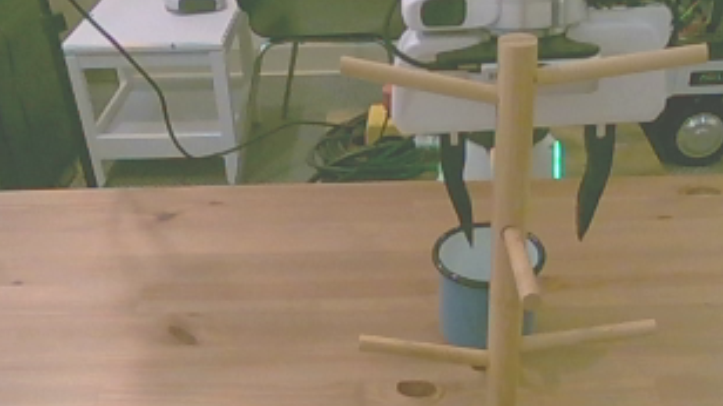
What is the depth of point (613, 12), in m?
0.638
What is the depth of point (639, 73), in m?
0.643
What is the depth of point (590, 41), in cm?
63.3
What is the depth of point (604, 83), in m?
0.647
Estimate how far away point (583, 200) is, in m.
0.698
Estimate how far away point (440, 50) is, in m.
0.633
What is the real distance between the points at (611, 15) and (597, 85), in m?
0.049
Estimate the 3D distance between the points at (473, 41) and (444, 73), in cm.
3.5
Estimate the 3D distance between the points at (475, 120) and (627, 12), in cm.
12.9
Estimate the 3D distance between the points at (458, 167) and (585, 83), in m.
0.111
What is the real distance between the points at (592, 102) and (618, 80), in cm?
2.3
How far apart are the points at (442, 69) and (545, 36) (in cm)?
7.6
